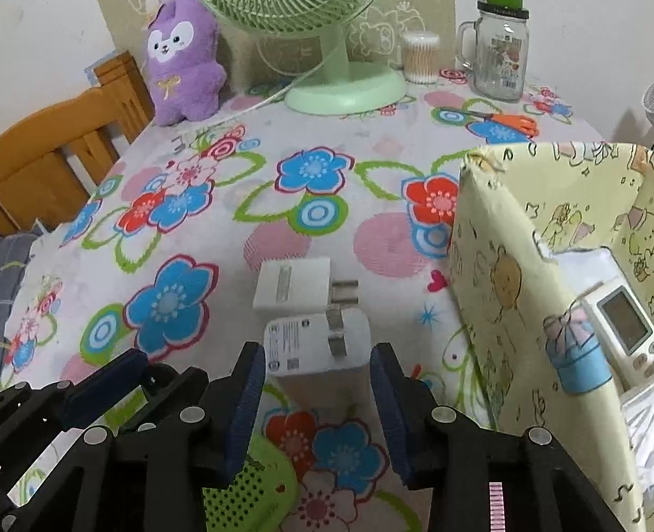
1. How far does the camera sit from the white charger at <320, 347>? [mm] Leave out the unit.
130
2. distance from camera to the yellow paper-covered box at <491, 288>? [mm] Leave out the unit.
127
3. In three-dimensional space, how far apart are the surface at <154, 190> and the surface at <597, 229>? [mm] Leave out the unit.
423
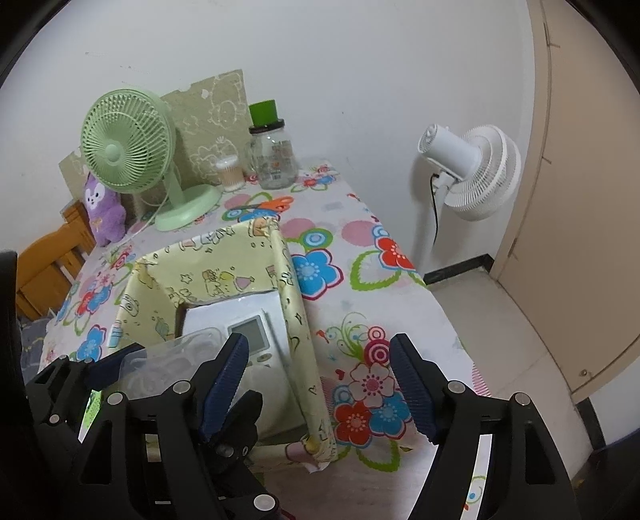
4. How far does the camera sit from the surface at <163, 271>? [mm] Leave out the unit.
220
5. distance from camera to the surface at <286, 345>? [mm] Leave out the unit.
220
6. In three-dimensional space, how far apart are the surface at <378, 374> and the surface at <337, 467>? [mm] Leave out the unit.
91
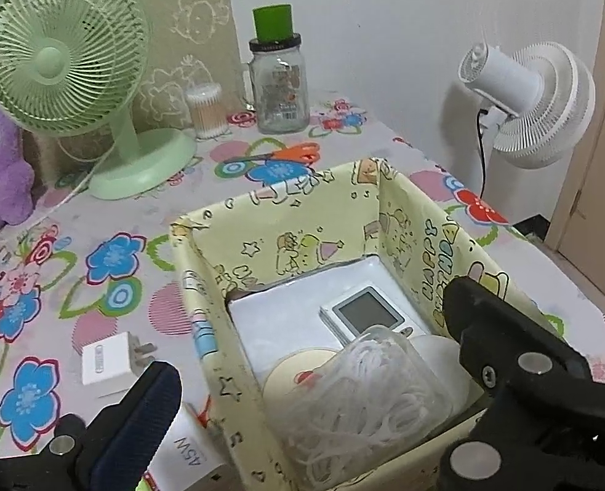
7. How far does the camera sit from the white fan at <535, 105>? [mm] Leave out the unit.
593
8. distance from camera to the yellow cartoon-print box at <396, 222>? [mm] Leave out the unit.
263
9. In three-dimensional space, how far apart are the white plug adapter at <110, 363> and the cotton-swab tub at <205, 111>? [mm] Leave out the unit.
404
